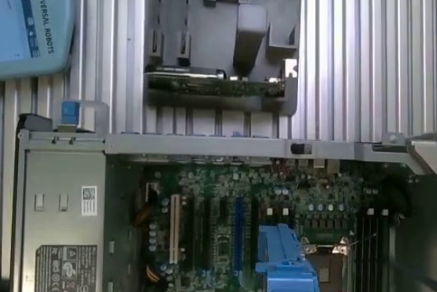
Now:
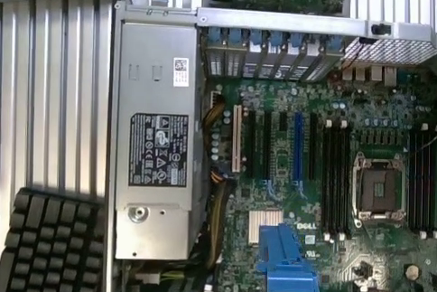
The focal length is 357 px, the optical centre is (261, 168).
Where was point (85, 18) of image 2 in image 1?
[22, 101]
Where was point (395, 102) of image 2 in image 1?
[342, 184]
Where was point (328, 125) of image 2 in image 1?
[268, 213]
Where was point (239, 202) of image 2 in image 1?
[179, 291]
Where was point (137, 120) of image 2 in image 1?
[43, 252]
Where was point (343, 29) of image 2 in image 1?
[261, 150]
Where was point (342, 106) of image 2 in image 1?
[285, 191]
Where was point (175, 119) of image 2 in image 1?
[83, 250]
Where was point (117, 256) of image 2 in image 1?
out of view
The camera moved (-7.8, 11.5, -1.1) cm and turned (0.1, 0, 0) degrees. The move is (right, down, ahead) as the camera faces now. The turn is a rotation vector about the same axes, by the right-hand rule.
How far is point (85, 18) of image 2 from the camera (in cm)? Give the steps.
In image 1: (22, 101)
Lens distortion: small
With the camera's turn undone = (22, 101) rotated by (-0.1, 0, 0) degrees = (22, 102)
Shift in y = 102 - 18 = 84 px
Pixels from centre = 102 - 168 = -66 px
Depth = (focal length × move down - pixels from centre × move ahead) / shift = (357 × 11.5 - (-66) × (-1.1)) / 84 = (4105.5 - 72.6) / 84 = 4032.9 / 84 = 48.0 cm
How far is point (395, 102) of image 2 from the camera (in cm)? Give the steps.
In image 1: (342, 184)
Lens distortion: small
With the camera's turn undone = (342, 184) rotated by (-0.1, 0, 0) degrees = (342, 185)
Shift in y = 185 - 102 = 83 px
Pixels from centre = 185 - 168 = 17 px
Depth = (focal length × move down - pixels from centre × move ahead) / shift = (357 × 11.5 - 17 × (-1.1)) / 83 = (4105.5 - (-18.7)) / 83 = 4124.2 / 83 = 49.7 cm
